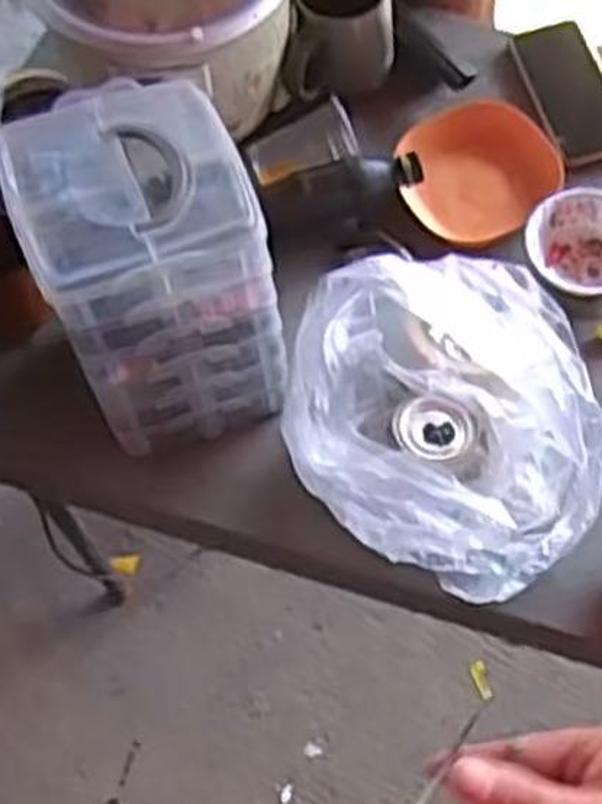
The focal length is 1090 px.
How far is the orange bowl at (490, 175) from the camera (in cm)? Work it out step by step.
Edges: (527, 114), (419, 224)
True size ≈ 14.3 cm
Apparent size = √((527 - 419)² + (224 - 114)²) = 154 px
Distance from the camera = focal length · true size / apparent size = 1090 · 14.3 / 154 = 101.2 cm
